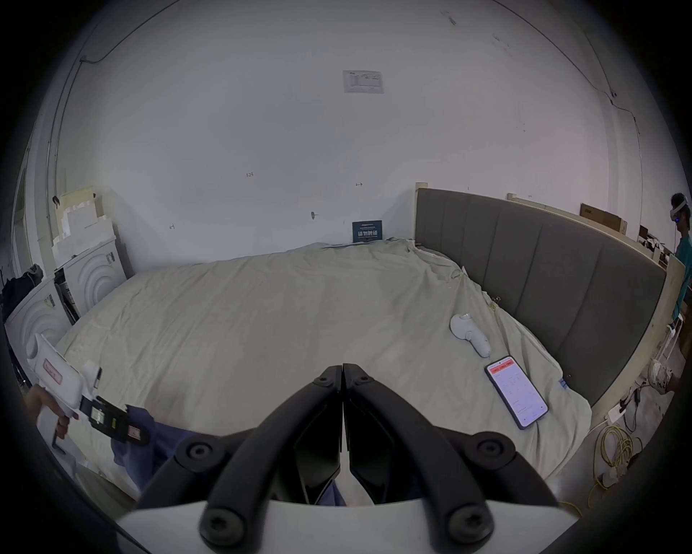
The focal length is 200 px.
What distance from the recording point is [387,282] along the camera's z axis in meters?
0.67

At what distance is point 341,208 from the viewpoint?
1117 millimetres

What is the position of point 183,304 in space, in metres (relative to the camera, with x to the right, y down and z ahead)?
(-0.621, 0.102, 0.616)

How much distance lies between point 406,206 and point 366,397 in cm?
122.0

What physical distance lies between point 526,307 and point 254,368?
651 mm

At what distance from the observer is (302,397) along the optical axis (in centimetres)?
7.3

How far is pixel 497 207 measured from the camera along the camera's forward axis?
18.01 inches

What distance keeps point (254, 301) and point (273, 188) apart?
27.90 inches

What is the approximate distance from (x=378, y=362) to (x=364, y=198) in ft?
3.11

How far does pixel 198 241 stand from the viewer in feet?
3.56

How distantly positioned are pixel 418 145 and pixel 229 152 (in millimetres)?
1088

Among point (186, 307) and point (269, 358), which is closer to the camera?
point (269, 358)

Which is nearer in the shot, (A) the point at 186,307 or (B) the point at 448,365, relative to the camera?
(B) the point at 448,365

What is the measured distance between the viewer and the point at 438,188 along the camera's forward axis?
1.11m

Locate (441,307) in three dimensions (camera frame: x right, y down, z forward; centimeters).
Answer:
(25.7, 8.1, 51.6)

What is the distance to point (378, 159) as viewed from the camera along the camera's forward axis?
1015 mm

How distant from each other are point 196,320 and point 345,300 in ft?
1.59

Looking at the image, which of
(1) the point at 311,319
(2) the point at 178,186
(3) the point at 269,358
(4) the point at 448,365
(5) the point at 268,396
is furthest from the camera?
(2) the point at 178,186

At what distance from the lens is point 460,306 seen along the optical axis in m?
0.50

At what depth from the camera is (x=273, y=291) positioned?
67.9 centimetres

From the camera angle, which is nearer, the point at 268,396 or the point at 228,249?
the point at 268,396

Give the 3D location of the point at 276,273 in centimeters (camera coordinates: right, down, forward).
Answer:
(-29.1, -1.8, 81.9)

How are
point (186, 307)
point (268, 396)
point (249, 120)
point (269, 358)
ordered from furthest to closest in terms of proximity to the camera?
point (249, 120) > point (186, 307) > point (269, 358) > point (268, 396)
